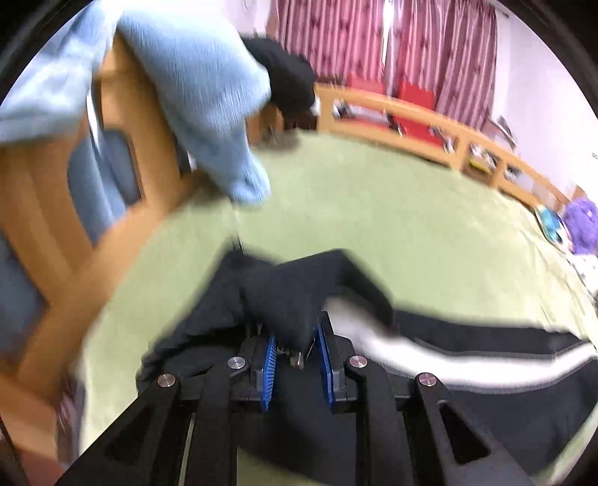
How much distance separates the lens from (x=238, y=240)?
37.4 cm

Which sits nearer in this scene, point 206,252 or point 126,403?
point 126,403

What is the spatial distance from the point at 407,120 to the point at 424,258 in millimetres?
1924

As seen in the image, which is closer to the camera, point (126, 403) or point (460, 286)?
point (126, 403)

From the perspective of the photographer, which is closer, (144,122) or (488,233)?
(144,122)

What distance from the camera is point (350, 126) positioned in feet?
2.843

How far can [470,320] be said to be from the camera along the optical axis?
11.24 inches

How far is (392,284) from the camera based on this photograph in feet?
1.102

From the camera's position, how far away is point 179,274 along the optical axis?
309 millimetres

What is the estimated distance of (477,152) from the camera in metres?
1.263

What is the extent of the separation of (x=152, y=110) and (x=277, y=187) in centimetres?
34.2

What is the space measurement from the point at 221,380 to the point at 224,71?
38.7 cm

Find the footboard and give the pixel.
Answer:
(49, 194)

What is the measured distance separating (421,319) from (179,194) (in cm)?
49.2

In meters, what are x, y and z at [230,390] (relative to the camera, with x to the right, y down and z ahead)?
(-0.022, 0.043, 0.066)

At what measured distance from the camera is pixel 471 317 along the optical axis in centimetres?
29.1

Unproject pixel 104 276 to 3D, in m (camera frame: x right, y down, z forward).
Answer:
(-0.297, 0.025, 0.265)

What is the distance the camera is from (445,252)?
0.411 meters
